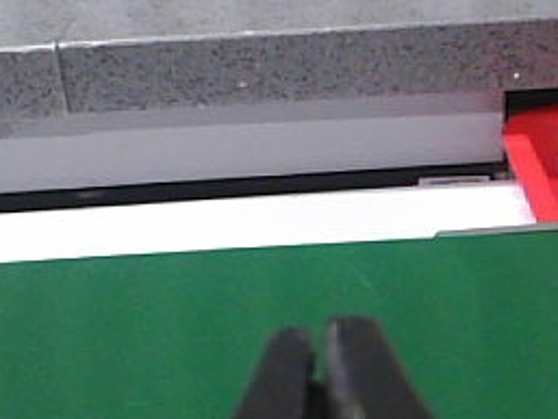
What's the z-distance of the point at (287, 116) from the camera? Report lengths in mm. 553 mm
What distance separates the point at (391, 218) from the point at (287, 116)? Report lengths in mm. 75 mm
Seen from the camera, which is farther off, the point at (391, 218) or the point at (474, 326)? the point at (391, 218)
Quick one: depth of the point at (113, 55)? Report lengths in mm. 527 mm
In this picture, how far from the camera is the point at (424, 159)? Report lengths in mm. 573 mm
